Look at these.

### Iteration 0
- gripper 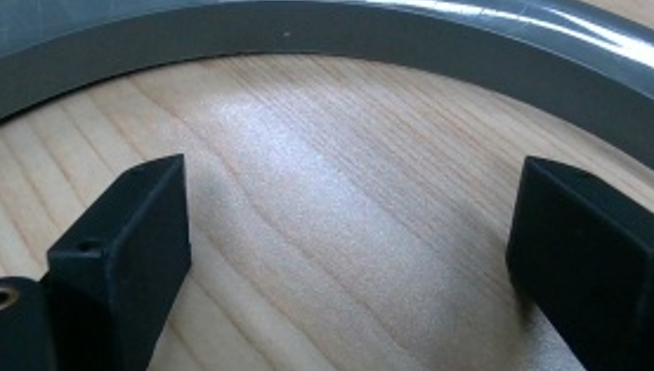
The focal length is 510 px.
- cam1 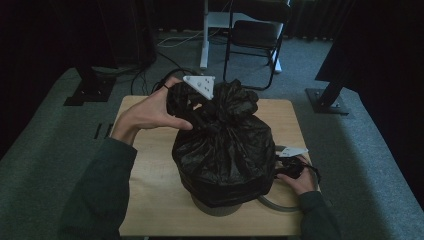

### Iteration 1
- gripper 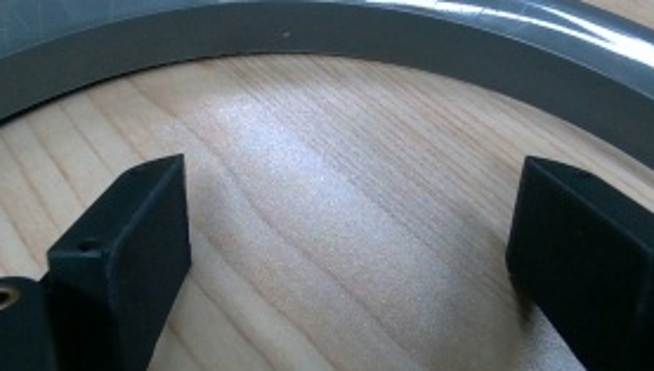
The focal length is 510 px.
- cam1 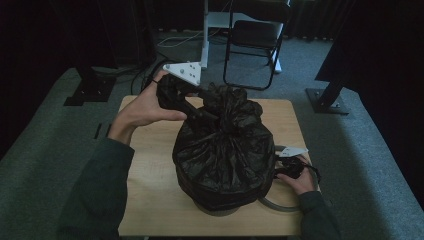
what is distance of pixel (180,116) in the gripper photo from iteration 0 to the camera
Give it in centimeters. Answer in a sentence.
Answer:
It's roughly 12.2 cm from the lens.
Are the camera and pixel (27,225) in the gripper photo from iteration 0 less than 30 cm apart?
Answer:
Yes.
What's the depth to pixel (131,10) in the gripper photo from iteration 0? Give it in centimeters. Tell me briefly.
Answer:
11.2 cm from the camera.
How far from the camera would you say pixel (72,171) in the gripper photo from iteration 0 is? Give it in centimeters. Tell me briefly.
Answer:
Roughly 11.4 cm.
